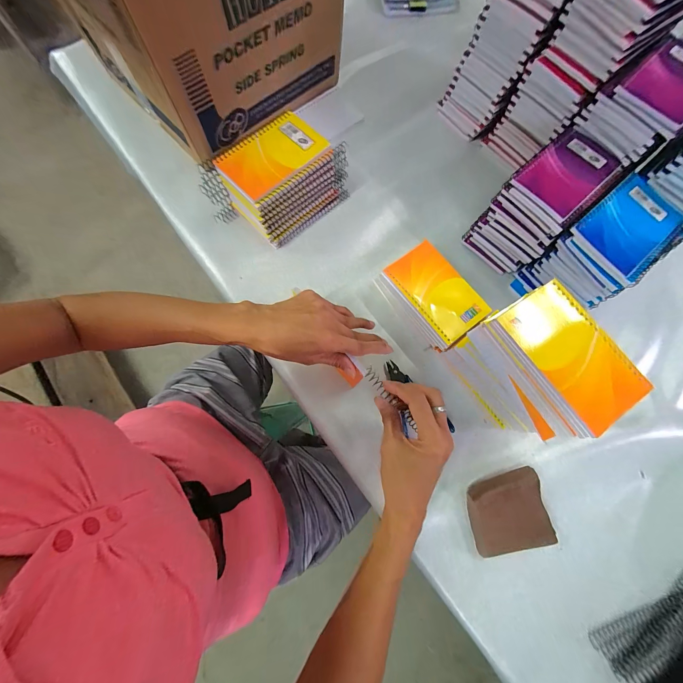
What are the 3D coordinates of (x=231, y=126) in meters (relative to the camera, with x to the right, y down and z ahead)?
(-0.164, -0.323, 0.438)

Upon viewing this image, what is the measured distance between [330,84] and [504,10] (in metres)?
0.271

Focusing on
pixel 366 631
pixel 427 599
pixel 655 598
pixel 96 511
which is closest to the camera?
pixel 96 511

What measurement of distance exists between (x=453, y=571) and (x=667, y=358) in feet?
1.408

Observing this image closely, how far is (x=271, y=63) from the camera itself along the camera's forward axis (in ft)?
1.371

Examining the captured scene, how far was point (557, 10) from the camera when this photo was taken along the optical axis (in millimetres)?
354

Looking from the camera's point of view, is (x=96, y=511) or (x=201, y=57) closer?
(x=96, y=511)

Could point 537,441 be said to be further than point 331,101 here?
No

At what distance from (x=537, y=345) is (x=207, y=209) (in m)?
0.452

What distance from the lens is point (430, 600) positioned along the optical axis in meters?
1.040

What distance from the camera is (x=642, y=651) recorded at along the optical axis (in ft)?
1.074

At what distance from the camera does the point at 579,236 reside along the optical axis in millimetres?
353

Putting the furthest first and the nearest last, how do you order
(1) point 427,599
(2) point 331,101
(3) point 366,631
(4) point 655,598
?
(1) point 427,599
(2) point 331,101
(4) point 655,598
(3) point 366,631

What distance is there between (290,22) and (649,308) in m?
0.654

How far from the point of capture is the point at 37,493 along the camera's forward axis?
0.600 ft

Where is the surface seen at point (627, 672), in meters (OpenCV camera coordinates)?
(0.309, 0.358, 0.319)

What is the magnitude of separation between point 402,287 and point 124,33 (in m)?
0.431

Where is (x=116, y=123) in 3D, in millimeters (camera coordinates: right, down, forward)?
(-517, -502, 671)

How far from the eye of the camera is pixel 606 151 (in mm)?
384

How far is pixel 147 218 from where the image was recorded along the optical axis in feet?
5.494

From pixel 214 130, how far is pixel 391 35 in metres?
0.461

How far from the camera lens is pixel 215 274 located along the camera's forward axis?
425 millimetres

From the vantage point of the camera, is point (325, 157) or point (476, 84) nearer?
point (325, 157)
